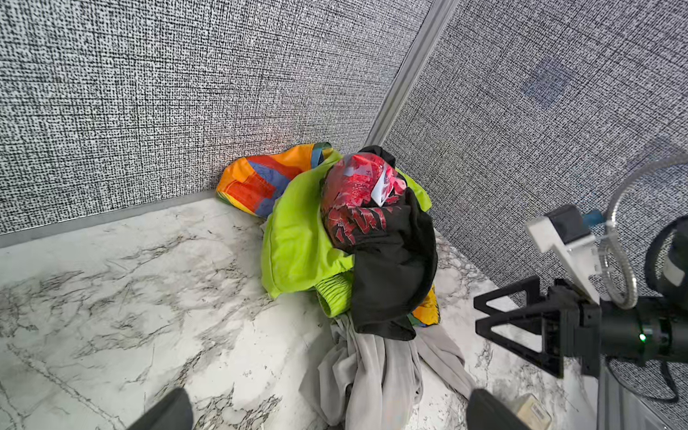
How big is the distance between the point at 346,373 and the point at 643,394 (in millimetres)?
726

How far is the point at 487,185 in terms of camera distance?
2.444 ft

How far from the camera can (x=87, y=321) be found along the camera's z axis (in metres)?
0.299

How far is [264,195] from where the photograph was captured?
51.8 centimetres

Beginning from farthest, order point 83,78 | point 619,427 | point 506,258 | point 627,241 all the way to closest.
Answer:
1. point 506,258
2. point 627,241
3. point 619,427
4. point 83,78

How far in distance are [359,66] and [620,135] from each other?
51.4 centimetres

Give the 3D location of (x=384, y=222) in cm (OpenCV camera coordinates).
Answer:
(5.4, 1.1, 41.1)

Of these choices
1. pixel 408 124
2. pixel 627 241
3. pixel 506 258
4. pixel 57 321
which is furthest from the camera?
pixel 408 124

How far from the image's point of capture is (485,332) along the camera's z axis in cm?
31.0

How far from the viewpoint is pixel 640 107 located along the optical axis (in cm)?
57.4

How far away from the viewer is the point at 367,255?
384mm

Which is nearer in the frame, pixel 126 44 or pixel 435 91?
pixel 126 44

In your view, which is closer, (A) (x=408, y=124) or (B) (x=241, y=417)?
(B) (x=241, y=417)

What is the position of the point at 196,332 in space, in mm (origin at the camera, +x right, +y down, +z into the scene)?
(-179, 134, 340)

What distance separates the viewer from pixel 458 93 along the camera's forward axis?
73.7 cm

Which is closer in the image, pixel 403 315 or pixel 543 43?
pixel 403 315

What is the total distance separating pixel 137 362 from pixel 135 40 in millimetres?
342

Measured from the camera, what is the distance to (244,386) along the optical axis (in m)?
0.321

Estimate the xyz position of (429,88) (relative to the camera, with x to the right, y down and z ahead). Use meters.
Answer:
(0.210, -0.291, 0.772)

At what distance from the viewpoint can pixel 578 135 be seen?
2.069 ft

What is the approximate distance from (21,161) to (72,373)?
23.7cm

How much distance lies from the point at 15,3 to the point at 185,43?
0.510 feet

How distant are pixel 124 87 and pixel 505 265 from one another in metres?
0.830
